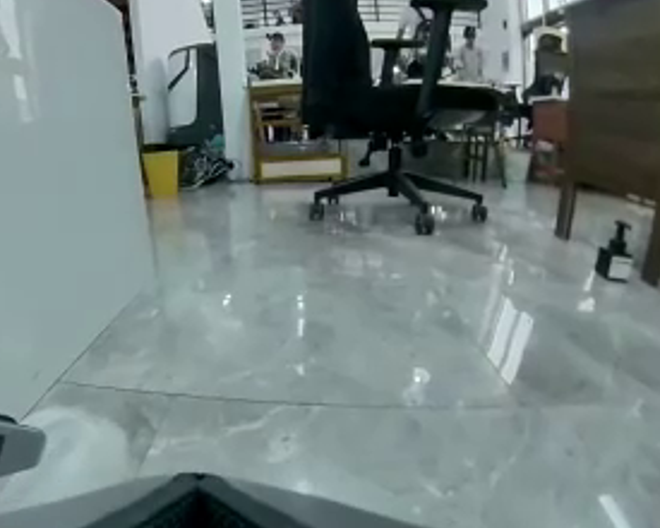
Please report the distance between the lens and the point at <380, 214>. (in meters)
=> 1.5 metres
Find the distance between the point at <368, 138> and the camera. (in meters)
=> 1.4 metres
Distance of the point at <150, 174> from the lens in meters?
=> 2.1 metres
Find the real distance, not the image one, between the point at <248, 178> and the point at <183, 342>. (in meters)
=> 2.8 metres
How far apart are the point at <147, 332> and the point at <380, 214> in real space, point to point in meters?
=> 1.1 metres
